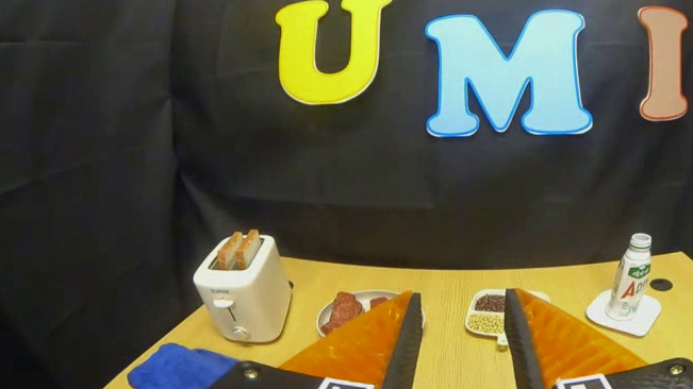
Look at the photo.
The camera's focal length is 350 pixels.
**So how far away from us is the white toaster located at <242, 288> in this picture? In mm, please.**
528 mm.

**From the camera's viewpoint, is the spot at <323, 86> closer in than the spot at <194, 204>? Reply YES or NO.**
YES.

**Judging by depth only, is the spot at <666, 141> nearer to the viewer than the spot at <277, 52>? Reply YES or NO.**
YES.

**Which is farther away in this picture, the spot at <439, 235> or the spot at <579, 108>?**
The spot at <439, 235>.

**does the spot at <187, 35> sit further than 1600 mm away from the lens
Reply YES or NO.**
NO.

**Kindly provide the distance between the spot at <277, 52> and the white toaster located at <242, 288>. In mm, please.**
630 mm.

